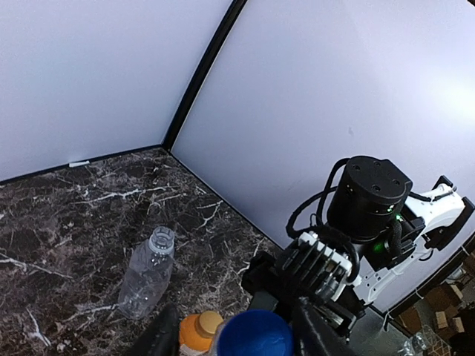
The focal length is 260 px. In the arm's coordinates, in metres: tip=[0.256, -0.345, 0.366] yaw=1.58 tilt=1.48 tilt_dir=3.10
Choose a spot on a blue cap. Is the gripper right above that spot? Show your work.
Blue cap: pixel (256, 333)
Going straight down, the gripper lands at: (237, 314)
Error right in the picture ≈ 0.003 m
Error up in the picture ≈ -0.012 m
Picture right, in the arm's axes = (cos(yaw), sin(yaw)) = (cos(1.58), sin(1.58)) = (-0.009, 1.000)
Picture up, in the arm's axes = (-sin(yaw), cos(yaw)) = (-1.000, -0.009)
Move = error right × picture right + error up × picture up = 0.003 × (-0.009, 1.000) + (-0.012) × (-1.000, -0.009) = (0.012, 0.003) m
Target = tip + move = (0.256, -0.345) + (0.012, 0.003) = (0.268, -0.342) m
Length of the move = √(0.012² + 0.003²) = 0.012 m
Lined up (within 0.02 m)? 0.012 < 0.02, so yes
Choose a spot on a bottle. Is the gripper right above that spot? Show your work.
Bottle: pixel (151, 265)
Going straight down, the gripper lands at: (237, 314)
Error right in the picture ≈ -0.024 m
Error up in the picture ≈ 0.152 m
Picture right, in the arm's axes = (cos(yaw), sin(yaw)) = (cos(1.58), sin(1.58)) = (-0.009, 1.000)
Picture up, in the arm's axes = (-sin(yaw), cos(yaw)) = (-1.000, -0.009)
Move = error right × picture right + error up × picture up = -0.024 × (-0.009, 1.000) + 0.152 × (-1.000, -0.009) = (-0.152, -0.025) m
Target = tip + move = (0.256, -0.345) + (-0.152, -0.025) = (0.104, -0.370) m
Length of the move = √((-0.152)² + (-0.025)²) = 0.154 m
Lined up (within 0.02 m)? 0.154 ≥ 0.02, so no
